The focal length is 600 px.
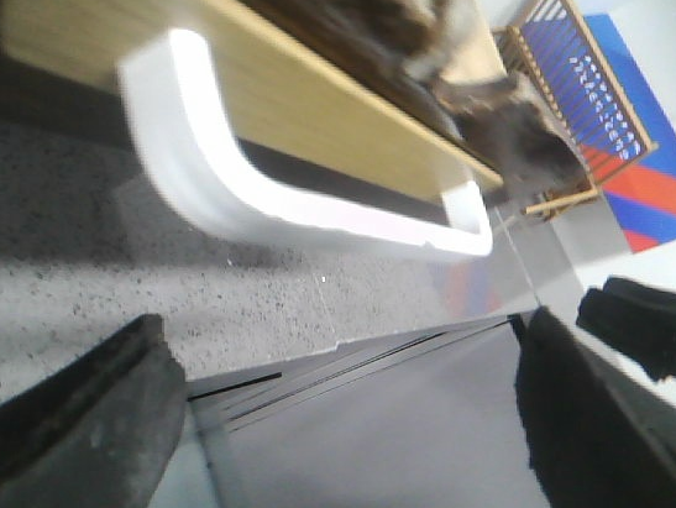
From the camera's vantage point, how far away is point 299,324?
14.40 inches

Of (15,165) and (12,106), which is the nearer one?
(12,106)

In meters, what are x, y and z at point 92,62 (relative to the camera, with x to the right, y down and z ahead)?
(-0.038, -0.029, 0.093)

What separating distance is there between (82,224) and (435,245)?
0.165 m

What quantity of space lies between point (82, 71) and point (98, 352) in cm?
4.3

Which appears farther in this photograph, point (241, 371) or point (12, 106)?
point (241, 371)

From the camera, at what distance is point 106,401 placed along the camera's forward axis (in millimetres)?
84

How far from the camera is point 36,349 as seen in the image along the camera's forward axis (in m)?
0.221

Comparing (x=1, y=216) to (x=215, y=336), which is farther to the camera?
(x=215, y=336)

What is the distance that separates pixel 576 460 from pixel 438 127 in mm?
101

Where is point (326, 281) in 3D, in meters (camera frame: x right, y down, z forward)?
(-0.007, 0.018, 0.409)

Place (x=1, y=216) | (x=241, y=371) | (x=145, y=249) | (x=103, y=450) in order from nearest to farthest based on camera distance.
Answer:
1. (x=103, y=450)
2. (x=1, y=216)
3. (x=145, y=249)
4. (x=241, y=371)

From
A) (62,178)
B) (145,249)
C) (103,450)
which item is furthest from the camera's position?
(145,249)

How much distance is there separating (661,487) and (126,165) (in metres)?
0.272

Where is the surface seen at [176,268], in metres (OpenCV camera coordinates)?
(-0.078, 0.007, 0.296)

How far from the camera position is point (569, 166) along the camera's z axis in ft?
0.834

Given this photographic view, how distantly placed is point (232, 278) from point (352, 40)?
0.233 m

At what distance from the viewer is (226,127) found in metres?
0.093

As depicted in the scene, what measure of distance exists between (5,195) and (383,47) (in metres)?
0.179

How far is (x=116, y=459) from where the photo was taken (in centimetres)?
9.0

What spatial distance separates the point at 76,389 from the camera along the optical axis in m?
0.082

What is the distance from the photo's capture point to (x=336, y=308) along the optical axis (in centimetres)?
40.6

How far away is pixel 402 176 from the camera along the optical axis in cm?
18.7
